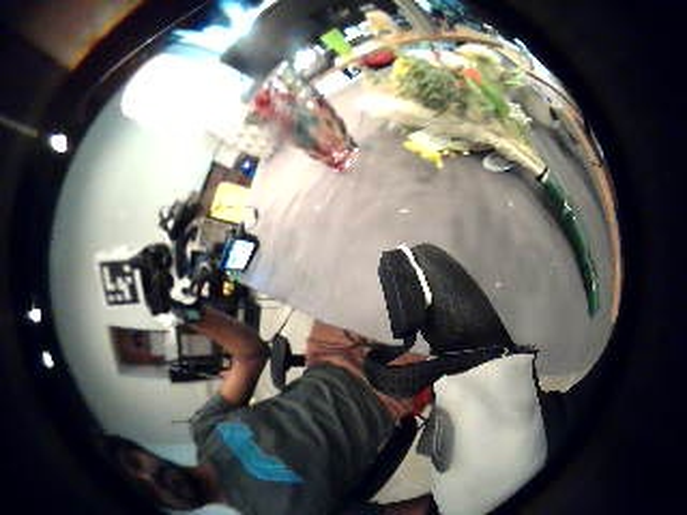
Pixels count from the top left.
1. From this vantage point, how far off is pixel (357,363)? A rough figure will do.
about 17 in
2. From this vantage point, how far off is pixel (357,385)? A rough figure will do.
about 15 in
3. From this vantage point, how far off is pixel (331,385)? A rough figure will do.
about 14 in
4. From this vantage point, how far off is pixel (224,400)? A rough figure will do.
about 12 in
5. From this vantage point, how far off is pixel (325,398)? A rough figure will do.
about 13 in
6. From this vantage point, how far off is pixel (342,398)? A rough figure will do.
about 13 in
